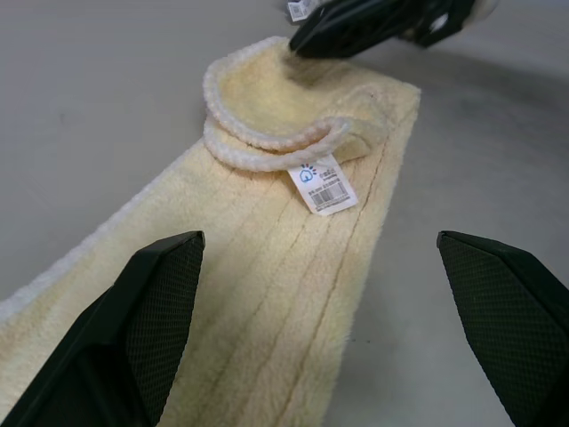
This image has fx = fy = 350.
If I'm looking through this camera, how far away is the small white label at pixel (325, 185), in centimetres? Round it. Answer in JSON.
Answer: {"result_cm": 17}
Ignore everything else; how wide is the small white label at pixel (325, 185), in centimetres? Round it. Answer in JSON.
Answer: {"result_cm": 2}
